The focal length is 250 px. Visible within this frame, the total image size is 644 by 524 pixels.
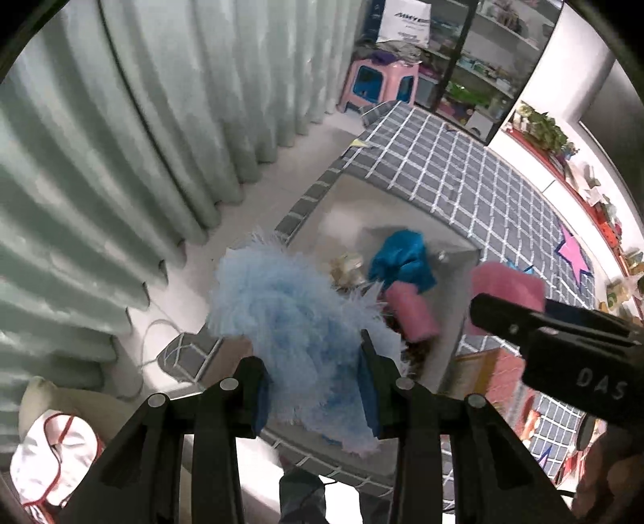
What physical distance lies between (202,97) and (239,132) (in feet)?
0.819

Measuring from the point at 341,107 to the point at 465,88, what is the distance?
2.828 feet

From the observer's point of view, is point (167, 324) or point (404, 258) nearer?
point (404, 258)

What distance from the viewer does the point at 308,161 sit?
3.645 feet

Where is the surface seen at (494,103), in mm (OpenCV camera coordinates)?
(1150, -1107, 981)

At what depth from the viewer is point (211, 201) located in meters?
0.873

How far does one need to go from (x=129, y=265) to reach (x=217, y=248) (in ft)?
1.207

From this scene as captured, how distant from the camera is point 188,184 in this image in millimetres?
688

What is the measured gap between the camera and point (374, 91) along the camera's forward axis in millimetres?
1135

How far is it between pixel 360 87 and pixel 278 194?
34.95 inches

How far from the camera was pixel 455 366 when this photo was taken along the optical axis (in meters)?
0.218

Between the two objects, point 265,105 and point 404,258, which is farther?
point 265,105

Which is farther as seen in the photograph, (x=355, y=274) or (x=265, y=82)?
(x=265, y=82)

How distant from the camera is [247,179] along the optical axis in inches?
39.82

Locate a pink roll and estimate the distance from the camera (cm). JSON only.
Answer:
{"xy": [412, 317], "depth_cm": 24.3}

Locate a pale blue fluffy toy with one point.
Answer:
(290, 319)

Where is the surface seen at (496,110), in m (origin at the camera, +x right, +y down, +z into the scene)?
(1.169, -1.065, 1.005)

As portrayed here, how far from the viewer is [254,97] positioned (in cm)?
71.2

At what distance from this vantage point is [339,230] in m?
0.353
